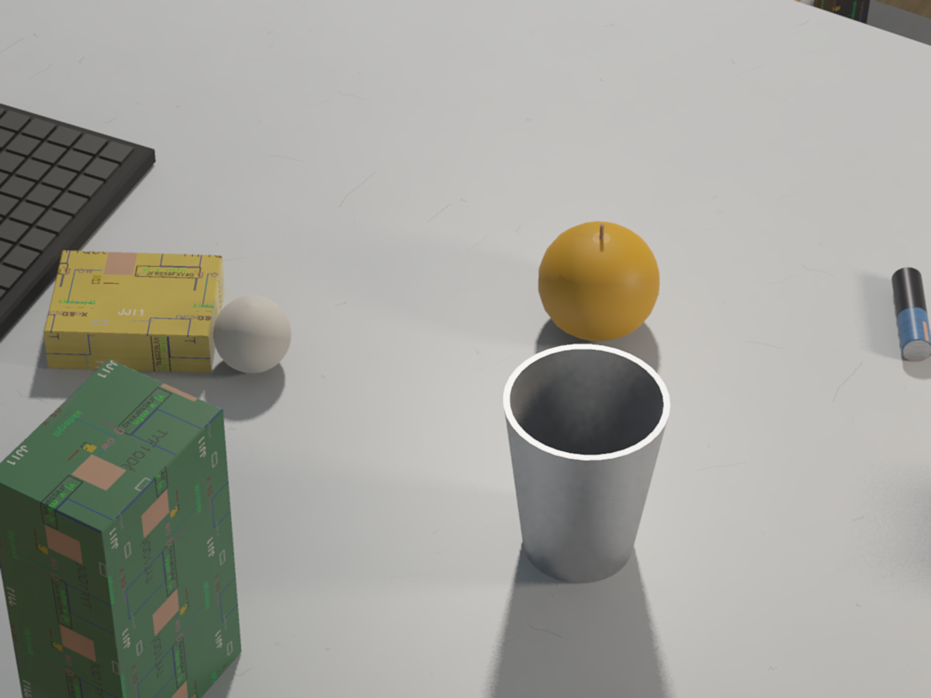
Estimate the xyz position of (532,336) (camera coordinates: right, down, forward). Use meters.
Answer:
(0.040, -0.007, 1.472)

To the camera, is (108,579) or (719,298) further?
(719,298)

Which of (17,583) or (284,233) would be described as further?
(284,233)

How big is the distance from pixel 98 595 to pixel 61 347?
319 millimetres

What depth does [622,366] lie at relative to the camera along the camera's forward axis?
130.7 cm

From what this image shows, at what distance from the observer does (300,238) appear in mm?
1537

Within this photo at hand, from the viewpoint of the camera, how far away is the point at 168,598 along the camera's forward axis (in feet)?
3.914

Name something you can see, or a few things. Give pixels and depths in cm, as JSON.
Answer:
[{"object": "ball", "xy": [252, 333], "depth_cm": 141.5}, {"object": "box", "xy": [134, 311], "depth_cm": 144.1}]

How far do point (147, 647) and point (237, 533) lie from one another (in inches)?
6.63

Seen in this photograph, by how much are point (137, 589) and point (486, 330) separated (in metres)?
0.377

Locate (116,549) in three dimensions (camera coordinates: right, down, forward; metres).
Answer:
(-0.159, 0.091, 1.129)

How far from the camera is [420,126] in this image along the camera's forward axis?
1622 millimetres

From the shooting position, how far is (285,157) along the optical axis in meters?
1.597

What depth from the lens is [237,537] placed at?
4.430 ft

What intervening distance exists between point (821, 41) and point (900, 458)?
1.321ft

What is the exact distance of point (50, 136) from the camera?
1.582 m

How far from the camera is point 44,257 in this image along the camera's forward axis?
4.920ft
